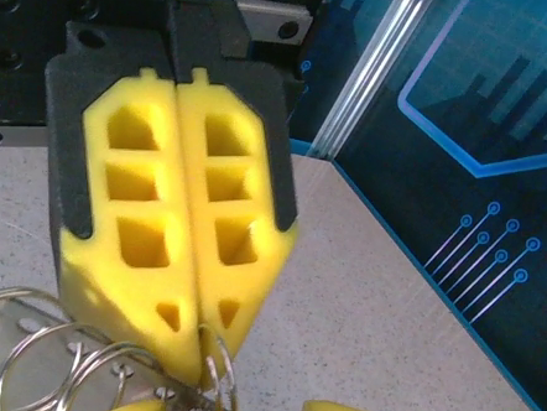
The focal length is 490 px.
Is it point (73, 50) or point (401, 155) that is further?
point (401, 155)

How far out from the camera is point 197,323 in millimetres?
95

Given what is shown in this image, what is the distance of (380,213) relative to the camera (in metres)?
0.865

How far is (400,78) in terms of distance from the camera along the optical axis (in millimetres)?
876

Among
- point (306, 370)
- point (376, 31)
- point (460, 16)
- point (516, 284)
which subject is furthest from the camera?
point (376, 31)

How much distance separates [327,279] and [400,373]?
13.8 cm

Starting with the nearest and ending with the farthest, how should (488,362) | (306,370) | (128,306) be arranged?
(128,306) → (306,370) → (488,362)

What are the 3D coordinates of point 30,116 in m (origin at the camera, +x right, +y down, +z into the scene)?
(-0.067, -0.024, 0.129)

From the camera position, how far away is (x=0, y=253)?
1.288ft

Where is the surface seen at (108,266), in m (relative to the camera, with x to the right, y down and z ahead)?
(-0.031, 0.012, 0.089)

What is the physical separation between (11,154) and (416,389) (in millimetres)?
500

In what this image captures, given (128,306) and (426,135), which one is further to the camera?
(426,135)

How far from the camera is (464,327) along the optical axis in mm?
667

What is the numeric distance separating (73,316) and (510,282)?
2.210 feet

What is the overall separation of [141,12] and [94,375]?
0.263 ft

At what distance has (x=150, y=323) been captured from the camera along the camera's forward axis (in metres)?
0.090

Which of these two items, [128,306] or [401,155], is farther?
[401,155]

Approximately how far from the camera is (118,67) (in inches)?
3.97

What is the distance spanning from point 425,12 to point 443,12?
0.037 meters

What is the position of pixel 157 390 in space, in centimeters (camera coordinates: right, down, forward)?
(-2.3, 3.6, 9.1)

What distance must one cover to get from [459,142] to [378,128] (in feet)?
0.566

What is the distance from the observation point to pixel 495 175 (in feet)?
2.320

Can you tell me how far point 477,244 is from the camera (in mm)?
711
